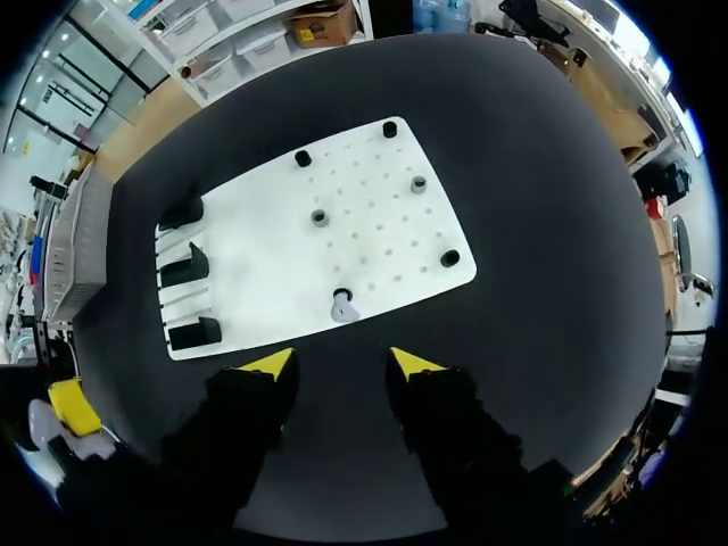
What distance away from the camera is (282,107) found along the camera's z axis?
222 mm

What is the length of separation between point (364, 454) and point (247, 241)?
0.208 meters

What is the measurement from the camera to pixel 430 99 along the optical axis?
195 mm

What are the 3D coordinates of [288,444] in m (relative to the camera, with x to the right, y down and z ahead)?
(-0.055, 0.159, 0.165)

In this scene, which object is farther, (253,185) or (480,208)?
(253,185)

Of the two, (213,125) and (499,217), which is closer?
(499,217)

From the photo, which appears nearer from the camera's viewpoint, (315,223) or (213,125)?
(315,223)

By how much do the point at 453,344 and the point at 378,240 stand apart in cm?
9.6

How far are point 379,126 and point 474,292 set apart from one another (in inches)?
6.43

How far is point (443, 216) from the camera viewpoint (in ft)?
0.562

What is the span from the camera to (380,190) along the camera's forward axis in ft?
0.597

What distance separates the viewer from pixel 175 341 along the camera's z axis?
0.163m

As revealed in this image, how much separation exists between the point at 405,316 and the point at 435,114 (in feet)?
0.628

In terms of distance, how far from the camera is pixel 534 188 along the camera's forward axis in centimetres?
16.7

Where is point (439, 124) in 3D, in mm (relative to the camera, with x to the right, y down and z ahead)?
(85, -134, 189)

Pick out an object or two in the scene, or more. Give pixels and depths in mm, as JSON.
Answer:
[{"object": "single lavender earbud", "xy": [342, 305], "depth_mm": 142}]

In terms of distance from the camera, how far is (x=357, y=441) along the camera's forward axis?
15.8 centimetres

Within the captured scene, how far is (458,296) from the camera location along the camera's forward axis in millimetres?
165
